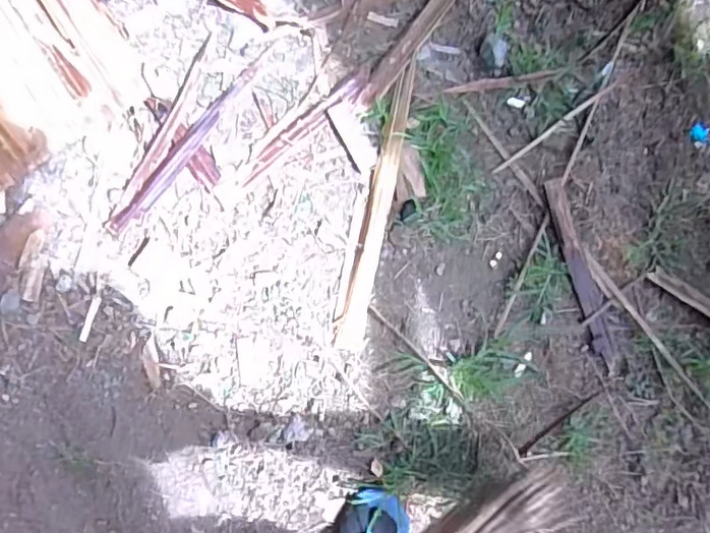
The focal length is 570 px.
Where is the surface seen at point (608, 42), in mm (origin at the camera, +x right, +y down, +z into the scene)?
(421, -372, 948)

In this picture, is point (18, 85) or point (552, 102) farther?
point (552, 102)

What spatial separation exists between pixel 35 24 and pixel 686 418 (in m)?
1.165

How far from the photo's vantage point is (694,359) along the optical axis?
958 mm

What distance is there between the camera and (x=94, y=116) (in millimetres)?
818

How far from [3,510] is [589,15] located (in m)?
1.186

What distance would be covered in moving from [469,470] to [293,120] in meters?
0.597

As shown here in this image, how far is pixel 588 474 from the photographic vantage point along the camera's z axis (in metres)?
0.908

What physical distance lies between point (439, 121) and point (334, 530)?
2.091 ft

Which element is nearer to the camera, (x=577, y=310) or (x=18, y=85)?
(x=18, y=85)

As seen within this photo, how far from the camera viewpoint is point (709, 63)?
98.2 centimetres

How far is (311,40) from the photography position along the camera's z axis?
0.882m

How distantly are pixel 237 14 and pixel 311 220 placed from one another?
32.6cm

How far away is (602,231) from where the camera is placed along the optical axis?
0.927m

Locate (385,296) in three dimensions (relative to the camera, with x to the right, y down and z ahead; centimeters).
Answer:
(4.6, 4.6, 87.0)

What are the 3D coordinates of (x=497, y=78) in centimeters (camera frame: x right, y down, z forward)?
(22.7, -29.9, 91.0)

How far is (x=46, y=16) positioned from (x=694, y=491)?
1235 mm

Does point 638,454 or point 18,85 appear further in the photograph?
point 638,454

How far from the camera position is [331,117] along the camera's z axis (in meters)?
0.867

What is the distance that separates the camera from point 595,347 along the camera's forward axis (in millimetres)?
916

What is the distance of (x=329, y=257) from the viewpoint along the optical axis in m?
0.863
